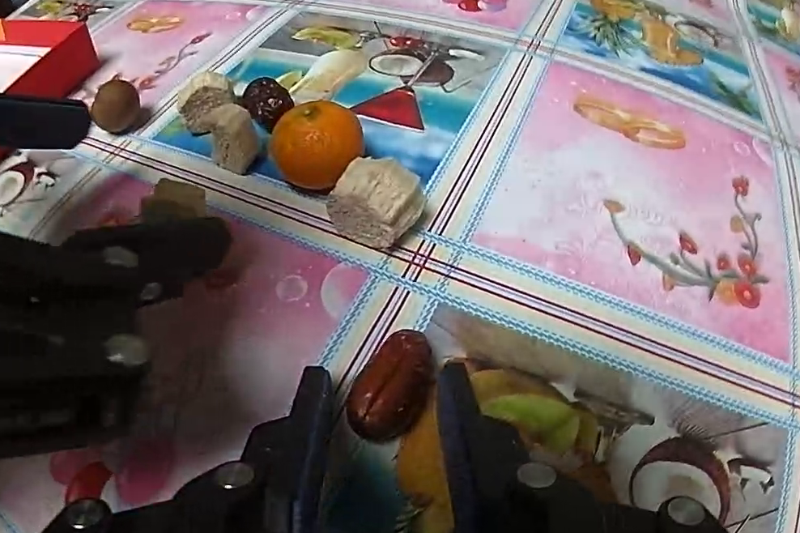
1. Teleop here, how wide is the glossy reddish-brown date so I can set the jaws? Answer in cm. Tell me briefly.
Approximately 1.8 cm.
